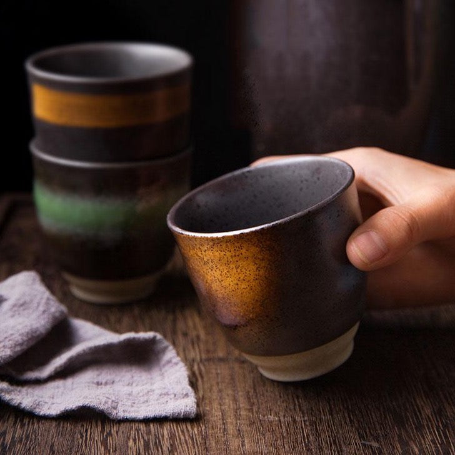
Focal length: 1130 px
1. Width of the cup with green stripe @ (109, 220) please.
7.4 cm
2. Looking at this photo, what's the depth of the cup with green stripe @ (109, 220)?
51.9 cm
